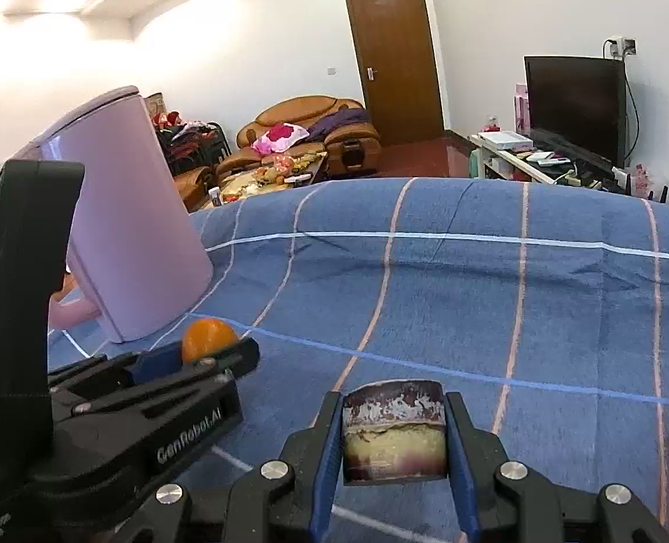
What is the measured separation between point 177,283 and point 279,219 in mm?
112

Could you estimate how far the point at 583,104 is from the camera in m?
1.130

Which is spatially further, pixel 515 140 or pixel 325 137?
pixel 325 137

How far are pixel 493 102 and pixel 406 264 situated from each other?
2882 mm

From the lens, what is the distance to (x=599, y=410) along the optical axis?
12.9 centimetres

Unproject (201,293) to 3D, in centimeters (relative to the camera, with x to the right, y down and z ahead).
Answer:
(-13.1, 1.9, 33.4)

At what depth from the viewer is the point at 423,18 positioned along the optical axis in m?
3.278

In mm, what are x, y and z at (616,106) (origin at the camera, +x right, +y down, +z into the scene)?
(1012, -673, 923)

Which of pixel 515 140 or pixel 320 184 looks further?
pixel 515 140

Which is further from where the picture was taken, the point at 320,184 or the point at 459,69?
the point at 459,69

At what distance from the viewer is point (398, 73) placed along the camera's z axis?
3644mm

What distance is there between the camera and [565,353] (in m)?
0.161

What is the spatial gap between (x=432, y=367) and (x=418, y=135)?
428.2 cm

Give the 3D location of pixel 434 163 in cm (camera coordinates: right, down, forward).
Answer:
(92.1, -104.8, 319.6)

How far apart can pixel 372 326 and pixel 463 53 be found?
353.9 cm

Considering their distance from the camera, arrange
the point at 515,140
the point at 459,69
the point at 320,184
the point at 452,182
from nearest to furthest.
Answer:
the point at 452,182, the point at 320,184, the point at 515,140, the point at 459,69

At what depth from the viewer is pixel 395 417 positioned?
0.091 m

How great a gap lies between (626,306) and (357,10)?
14.233 ft

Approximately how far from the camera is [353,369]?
0.202 meters

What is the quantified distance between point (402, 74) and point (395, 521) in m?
4.330

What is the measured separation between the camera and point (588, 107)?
1.101 m

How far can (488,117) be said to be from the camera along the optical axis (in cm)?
264.8

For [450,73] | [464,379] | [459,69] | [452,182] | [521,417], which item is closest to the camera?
[521,417]
